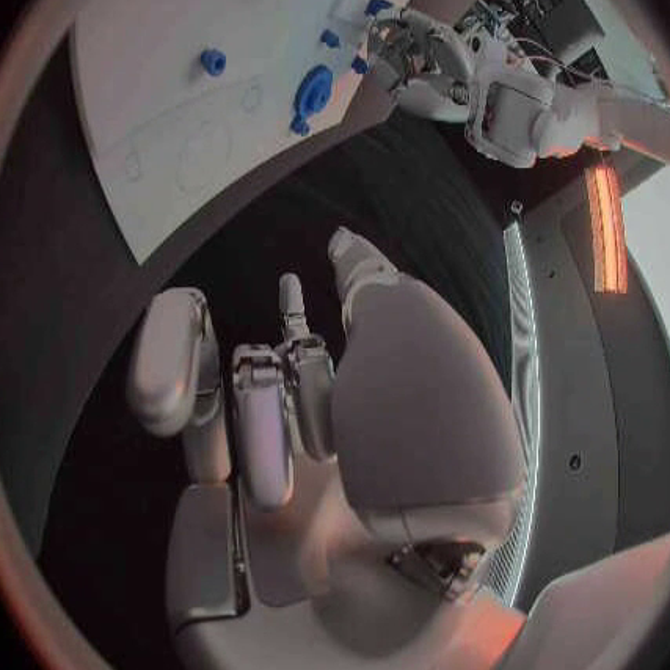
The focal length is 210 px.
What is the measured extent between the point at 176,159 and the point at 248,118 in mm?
82

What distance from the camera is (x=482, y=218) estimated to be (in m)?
1.661

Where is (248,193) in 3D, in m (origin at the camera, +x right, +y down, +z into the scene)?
(-0.134, -0.172, 0.282)

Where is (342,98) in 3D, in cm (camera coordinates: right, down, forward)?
(0.9, -31.8, 26.8)

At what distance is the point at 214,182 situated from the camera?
0.602ft

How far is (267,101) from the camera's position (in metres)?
0.159

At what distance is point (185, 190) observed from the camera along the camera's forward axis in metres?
0.153

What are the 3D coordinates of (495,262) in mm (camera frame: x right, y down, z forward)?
(1458, -519, 1546)

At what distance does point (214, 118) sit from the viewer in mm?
124

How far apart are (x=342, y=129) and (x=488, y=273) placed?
1.595 m

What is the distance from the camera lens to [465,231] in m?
1.363

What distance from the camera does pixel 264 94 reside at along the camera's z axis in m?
0.149

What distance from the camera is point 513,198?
1.845 metres

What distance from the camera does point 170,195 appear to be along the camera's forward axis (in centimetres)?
13.8
